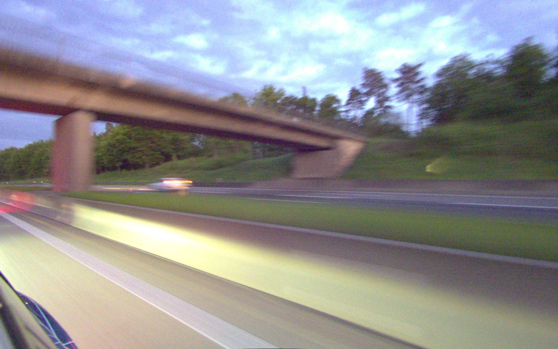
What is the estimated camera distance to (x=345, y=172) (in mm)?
30712

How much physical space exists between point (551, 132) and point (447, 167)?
8744mm

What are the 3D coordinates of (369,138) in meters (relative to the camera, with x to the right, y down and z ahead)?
(12.12, -4.34, 37.09)

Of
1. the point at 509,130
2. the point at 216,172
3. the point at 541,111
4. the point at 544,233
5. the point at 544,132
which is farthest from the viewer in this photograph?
the point at 216,172

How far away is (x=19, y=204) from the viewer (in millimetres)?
15212

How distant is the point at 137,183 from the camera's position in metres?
61.3

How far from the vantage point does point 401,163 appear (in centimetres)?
2891

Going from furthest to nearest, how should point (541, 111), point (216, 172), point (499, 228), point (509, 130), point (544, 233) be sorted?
point (216, 172), point (541, 111), point (509, 130), point (499, 228), point (544, 233)

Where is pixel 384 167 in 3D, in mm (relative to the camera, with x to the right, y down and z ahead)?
(10970, -567, 28993)

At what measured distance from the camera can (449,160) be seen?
26943 millimetres

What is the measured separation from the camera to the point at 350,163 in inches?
1323

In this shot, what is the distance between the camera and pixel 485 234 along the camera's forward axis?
2530mm

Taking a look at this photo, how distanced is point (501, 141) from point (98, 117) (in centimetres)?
3161

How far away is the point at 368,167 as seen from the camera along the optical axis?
1180 inches

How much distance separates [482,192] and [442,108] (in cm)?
4922

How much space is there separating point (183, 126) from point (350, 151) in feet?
69.1

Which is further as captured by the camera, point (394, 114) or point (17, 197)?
point (394, 114)

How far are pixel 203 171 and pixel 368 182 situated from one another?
33824 mm

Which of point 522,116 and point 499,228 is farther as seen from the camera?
point 522,116

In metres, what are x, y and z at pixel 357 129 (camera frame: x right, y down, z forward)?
(10.08, -5.13, 35.17)

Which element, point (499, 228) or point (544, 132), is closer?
point (499, 228)

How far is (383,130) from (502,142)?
42.5 m

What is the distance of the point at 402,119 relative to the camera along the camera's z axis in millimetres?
66424
